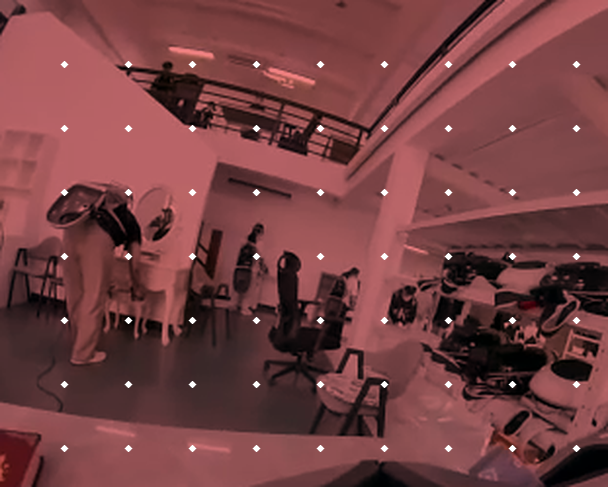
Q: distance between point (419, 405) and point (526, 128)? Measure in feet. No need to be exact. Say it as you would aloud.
eight feet
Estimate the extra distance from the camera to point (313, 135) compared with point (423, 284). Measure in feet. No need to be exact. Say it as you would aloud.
thirteen feet
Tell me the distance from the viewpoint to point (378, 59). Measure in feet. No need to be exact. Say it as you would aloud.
twenty-one feet
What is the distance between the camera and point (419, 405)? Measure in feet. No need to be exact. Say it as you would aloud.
six feet
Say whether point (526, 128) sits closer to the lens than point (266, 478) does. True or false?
false
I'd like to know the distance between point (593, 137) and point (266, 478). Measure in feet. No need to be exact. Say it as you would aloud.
ten feet
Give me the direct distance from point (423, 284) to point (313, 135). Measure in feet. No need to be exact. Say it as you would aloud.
fifteen feet
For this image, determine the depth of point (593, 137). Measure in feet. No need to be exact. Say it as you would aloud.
six feet
